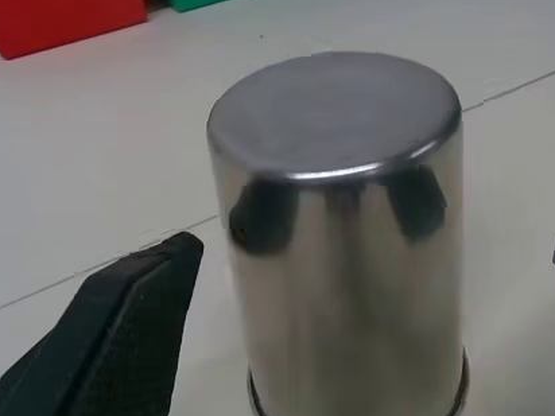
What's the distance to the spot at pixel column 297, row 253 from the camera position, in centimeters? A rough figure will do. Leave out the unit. 10
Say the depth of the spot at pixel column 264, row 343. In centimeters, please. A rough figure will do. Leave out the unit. 12
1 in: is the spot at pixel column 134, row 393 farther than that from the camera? yep
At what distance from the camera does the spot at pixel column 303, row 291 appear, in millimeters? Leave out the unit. 100
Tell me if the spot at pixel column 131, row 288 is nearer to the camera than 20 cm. yep
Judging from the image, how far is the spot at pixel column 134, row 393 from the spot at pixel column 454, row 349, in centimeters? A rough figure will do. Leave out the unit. 8
